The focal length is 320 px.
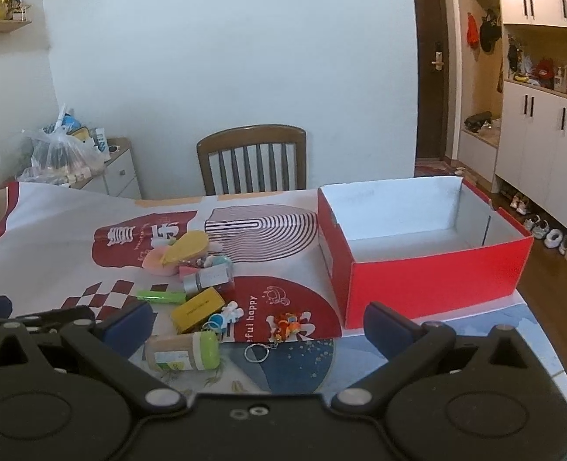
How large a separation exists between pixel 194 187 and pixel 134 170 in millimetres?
291

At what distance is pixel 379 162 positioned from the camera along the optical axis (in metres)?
1.422

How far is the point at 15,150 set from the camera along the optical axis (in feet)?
2.627

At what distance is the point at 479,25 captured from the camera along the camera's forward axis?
7.140ft

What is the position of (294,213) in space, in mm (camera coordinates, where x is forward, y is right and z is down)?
(654, 22, -35)

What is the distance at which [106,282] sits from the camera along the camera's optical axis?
0.487 m

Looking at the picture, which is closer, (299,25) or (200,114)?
(299,25)

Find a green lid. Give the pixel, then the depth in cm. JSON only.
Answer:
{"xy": [209, 351], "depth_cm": 33.2}

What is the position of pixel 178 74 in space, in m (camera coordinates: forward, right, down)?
(1.179, -0.423, -0.643)

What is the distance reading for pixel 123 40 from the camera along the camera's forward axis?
1074 millimetres

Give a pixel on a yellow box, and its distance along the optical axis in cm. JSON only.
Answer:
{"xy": [197, 309], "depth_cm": 39.7}

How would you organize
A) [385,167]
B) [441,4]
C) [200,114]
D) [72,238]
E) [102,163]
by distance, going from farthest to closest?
[441,4] > [385,167] > [200,114] > [102,163] > [72,238]

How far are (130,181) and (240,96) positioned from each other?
597mm

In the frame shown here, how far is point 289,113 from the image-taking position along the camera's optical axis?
1.292m

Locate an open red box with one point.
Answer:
(424,249)

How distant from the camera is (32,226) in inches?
27.42

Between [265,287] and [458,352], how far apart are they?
1.335 ft

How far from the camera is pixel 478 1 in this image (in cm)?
206.3

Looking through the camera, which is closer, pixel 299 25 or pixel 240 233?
pixel 240 233

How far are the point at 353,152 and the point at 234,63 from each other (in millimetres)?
640
